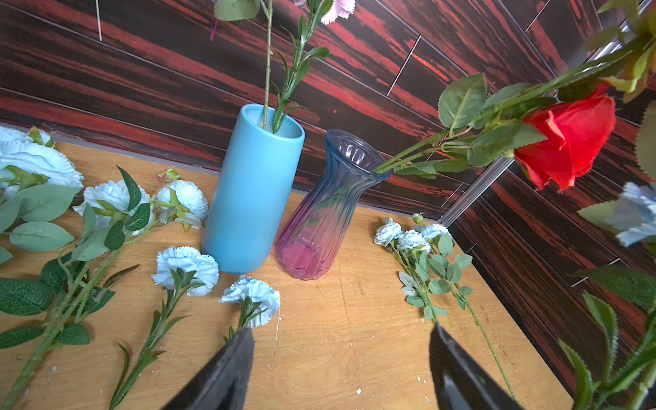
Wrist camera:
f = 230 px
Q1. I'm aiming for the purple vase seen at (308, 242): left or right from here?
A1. left

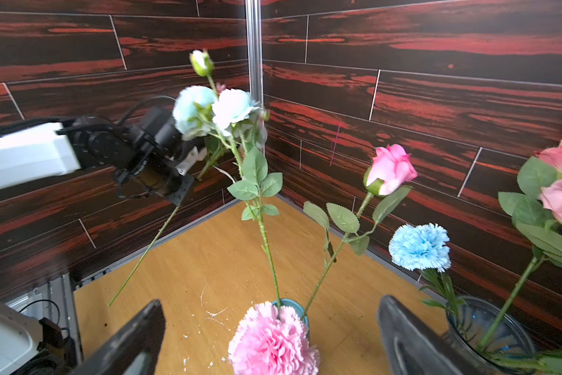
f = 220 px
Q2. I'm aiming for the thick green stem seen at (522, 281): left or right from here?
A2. right

